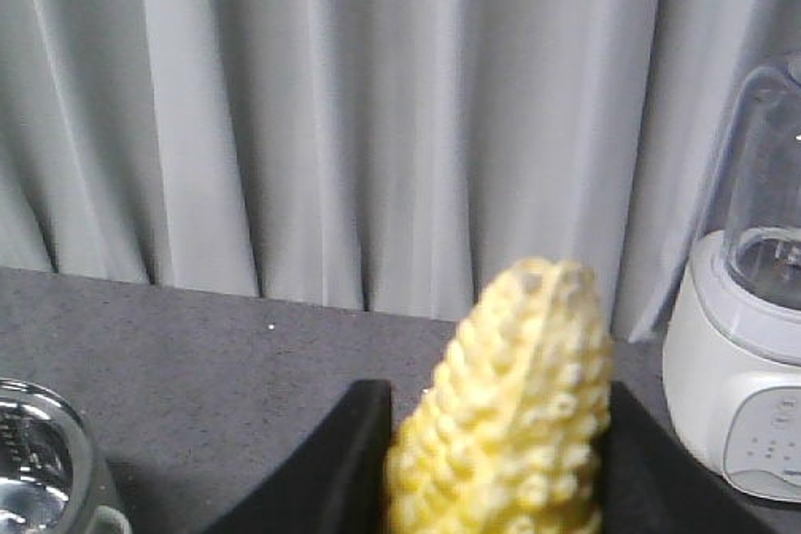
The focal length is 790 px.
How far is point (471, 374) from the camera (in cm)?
9.4
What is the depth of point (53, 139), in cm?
85.5
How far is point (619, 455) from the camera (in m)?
0.09
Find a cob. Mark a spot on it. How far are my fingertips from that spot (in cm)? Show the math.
Where the fingertips would meet: at (494, 439), depth ≈ 12.0 cm
Cob: at (493, 514), depth ≈ 8.0 cm
Forward = object depth - fingertip depth = 8.0 - 12.0 = -4.0 cm
Right of the fingertips ≈ 0.0 cm
Down from the fingertips ≈ -0.3 cm
Straight-line distance = sqrt(forward^2 + right^2 + down^2) = sqrt((-4.0)^2 + 0.0^2 + (-0.3)^2) = 4.0 cm
